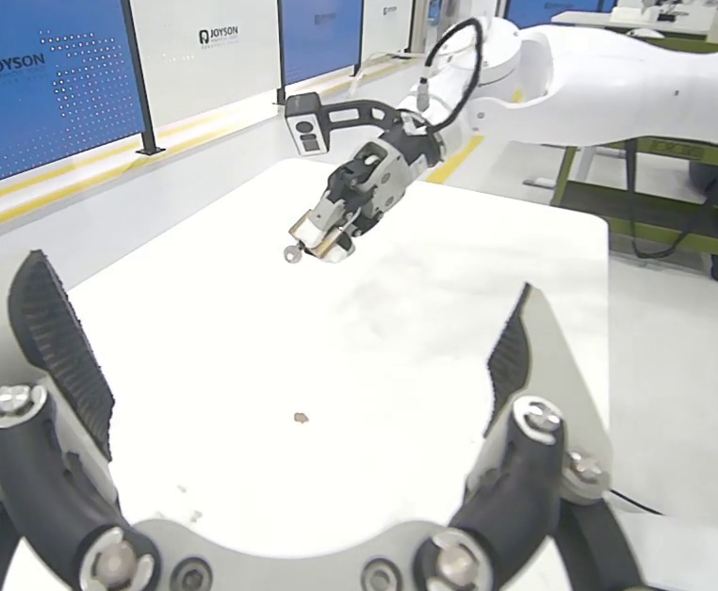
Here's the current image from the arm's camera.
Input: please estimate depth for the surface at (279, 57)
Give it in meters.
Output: Close to 3.41 m.
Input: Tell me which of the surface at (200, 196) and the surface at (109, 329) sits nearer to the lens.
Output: The nearer one is the surface at (109, 329).
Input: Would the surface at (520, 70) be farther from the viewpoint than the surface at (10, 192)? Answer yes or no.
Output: No.
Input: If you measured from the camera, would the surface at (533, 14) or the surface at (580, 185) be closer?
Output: the surface at (580, 185)
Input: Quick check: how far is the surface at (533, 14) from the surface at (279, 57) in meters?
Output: About 2.98 m.
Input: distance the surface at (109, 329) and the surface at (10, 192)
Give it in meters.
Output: About 2.20 m, straight-line.
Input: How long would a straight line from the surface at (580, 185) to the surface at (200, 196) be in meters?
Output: It's about 1.76 m.
